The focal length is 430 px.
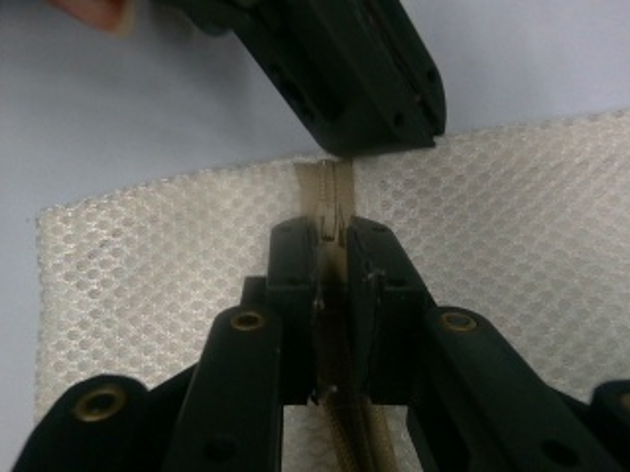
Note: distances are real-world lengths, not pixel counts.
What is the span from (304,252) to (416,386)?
31 mm

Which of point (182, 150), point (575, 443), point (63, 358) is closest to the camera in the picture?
point (575, 443)

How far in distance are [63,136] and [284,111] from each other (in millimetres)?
71

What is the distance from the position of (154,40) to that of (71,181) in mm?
55

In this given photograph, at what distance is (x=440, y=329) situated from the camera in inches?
2.61

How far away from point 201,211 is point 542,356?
9.5cm

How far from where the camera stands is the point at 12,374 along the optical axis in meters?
0.11

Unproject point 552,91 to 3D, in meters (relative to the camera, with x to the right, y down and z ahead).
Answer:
(0.070, -0.043, 0.132)

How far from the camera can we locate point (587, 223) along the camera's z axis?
11.7cm

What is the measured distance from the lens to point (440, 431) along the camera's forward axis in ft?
0.21

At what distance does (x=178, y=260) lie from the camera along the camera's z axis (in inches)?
4.50

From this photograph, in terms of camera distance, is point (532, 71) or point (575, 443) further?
point (532, 71)

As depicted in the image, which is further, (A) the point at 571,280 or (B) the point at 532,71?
(B) the point at 532,71

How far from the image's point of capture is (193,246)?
115 millimetres

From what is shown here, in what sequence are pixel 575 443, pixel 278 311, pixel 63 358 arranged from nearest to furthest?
pixel 575 443 → pixel 278 311 → pixel 63 358

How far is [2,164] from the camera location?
0.419 ft

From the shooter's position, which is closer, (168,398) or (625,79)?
(168,398)

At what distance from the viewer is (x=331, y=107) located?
0.09 m

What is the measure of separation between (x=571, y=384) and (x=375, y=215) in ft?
0.21

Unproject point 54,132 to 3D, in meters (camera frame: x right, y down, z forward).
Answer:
(-0.083, -0.033, 0.130)

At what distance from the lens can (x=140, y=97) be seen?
0.13 m

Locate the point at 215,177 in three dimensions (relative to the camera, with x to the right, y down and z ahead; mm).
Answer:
(-29, -17, 121)

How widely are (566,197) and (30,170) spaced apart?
0.16m
